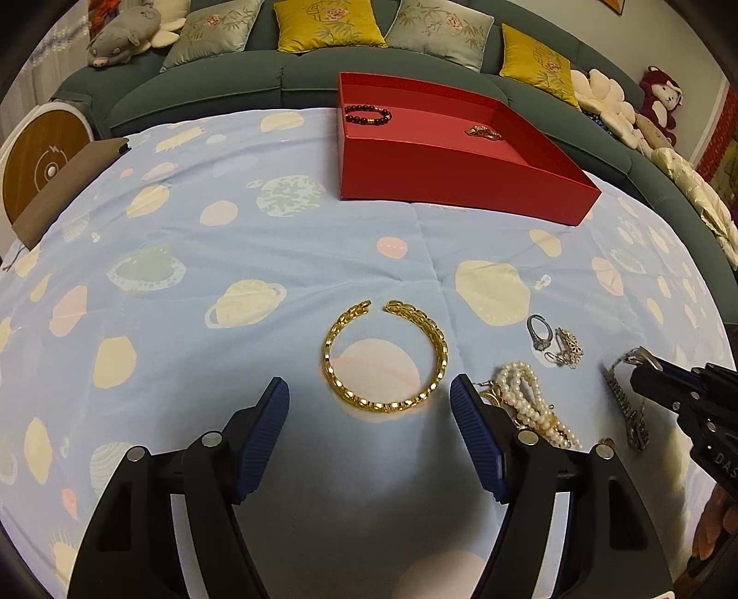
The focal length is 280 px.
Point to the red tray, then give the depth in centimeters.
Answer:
(438,171), 17.5 centimeters

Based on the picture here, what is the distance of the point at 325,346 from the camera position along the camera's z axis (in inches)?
5.13

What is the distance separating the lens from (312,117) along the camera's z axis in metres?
0.28

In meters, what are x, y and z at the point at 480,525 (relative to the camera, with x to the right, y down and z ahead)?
(0.049, 0.096, 0.094)

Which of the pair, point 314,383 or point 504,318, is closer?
point 314,383

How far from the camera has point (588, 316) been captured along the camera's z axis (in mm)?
165

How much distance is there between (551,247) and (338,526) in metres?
0.24

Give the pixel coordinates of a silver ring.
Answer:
[538,332]

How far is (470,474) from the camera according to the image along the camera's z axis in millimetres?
107

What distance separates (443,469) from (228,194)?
0.738ft

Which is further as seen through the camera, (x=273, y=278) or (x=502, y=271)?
(x=502, y=271)

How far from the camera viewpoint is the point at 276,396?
0.10m

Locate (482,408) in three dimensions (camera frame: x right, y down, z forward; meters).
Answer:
(0.039, 0.034, 0.091)

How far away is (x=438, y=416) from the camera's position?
12.1 centimetres

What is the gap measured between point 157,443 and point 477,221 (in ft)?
0.80

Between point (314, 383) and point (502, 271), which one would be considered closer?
point (314, 383)

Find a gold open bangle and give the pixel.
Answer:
(329,360)

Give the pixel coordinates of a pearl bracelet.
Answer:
(531, 396)

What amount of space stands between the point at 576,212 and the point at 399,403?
0.801ft

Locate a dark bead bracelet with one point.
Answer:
[368,115]

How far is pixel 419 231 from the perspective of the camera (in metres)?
0.18

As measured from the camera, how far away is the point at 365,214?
0.611 ft
